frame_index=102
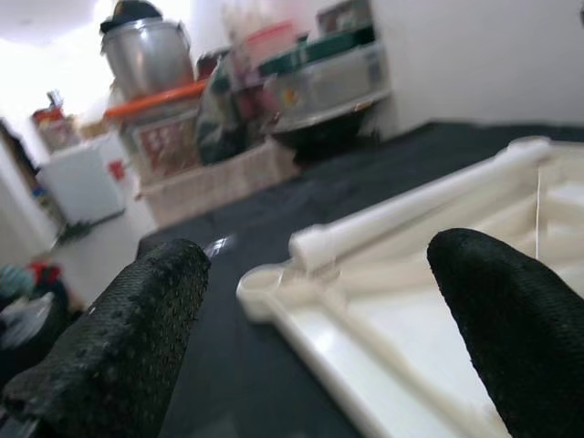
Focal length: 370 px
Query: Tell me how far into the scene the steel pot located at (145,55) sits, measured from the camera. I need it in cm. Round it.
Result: 116cm
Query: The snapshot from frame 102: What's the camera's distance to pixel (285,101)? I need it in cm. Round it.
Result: 111cm
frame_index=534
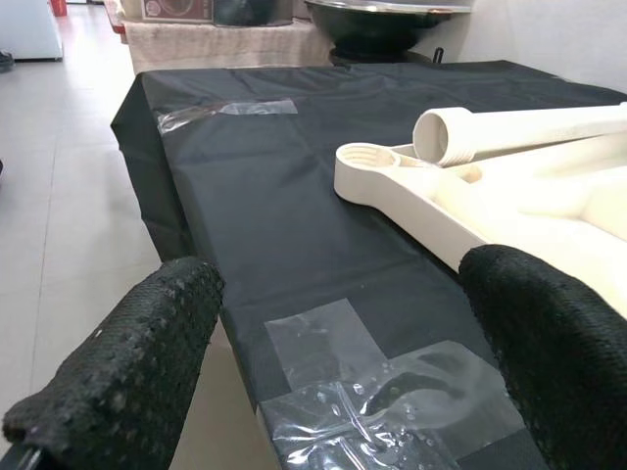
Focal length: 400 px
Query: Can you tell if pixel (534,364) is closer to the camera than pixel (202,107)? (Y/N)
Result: Y
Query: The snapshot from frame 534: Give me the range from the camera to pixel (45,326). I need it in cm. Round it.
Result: 102cm
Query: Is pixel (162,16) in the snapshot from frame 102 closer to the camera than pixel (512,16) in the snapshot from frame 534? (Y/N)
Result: N
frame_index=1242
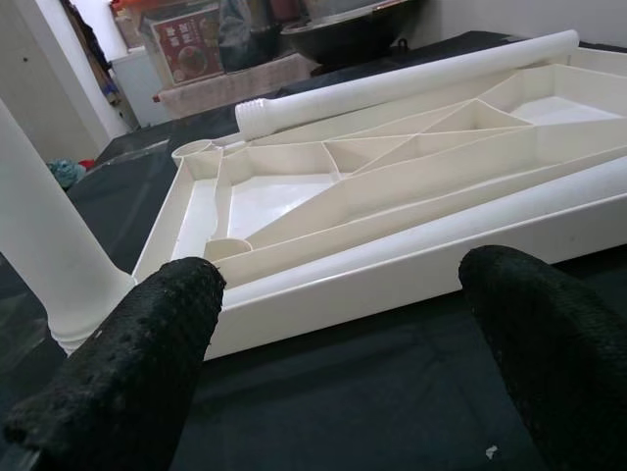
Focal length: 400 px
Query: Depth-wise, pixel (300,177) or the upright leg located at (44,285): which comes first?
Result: the upright leg located at (44,285)
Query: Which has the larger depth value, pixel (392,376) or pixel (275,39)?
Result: pixel (275,39)
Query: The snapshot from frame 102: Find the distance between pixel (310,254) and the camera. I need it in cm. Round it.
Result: 39cm
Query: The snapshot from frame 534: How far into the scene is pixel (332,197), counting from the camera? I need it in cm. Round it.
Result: 34cm
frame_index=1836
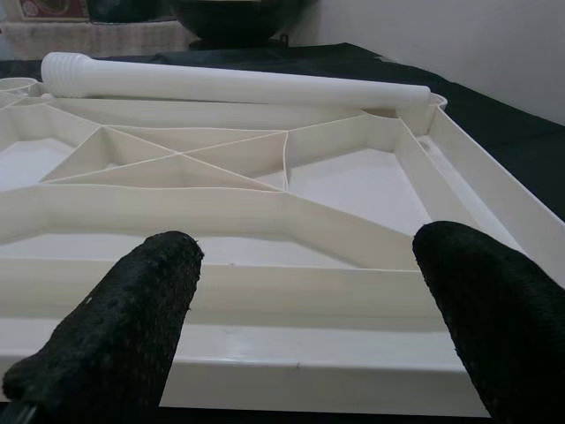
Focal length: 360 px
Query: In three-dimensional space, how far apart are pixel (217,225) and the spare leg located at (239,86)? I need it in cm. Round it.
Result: 17cm
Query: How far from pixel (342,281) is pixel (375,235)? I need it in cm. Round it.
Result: 5cm
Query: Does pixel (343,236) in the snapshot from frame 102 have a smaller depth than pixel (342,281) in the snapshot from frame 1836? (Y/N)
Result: N
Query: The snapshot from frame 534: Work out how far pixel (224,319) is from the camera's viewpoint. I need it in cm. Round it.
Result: 23cm
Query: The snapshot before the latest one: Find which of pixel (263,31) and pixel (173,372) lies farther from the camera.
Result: pixel (263,31)
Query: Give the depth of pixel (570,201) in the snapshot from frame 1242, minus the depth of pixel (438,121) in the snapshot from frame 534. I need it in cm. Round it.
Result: -12cm
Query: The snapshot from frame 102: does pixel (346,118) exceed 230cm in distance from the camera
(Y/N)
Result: N
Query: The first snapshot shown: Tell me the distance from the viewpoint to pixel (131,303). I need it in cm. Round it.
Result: 7cm
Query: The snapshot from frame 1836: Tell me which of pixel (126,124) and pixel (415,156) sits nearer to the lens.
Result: pixel (415,156)
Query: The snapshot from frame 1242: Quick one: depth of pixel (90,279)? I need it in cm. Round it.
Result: 20cm
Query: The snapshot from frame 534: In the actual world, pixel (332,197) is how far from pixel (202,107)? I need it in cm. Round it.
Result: 26cm
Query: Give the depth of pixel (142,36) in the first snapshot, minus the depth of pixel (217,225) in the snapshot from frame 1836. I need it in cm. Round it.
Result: 91cm
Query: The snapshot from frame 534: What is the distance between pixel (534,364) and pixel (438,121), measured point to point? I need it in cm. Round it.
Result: 28cm
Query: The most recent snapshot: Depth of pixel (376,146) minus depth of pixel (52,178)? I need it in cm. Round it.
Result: 11cm
